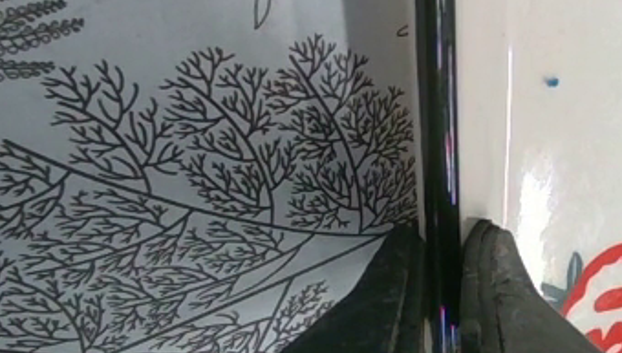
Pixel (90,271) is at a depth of 0.131 m.
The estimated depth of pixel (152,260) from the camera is 0.134 m.
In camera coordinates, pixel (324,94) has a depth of 0.129 m.
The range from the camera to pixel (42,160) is 0.118 m.
